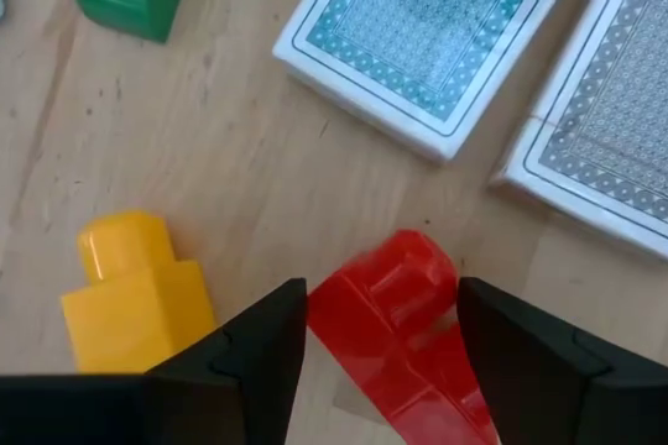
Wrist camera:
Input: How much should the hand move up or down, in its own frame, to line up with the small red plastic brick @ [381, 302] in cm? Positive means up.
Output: -0.3
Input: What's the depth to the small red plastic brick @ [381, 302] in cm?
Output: 11.0
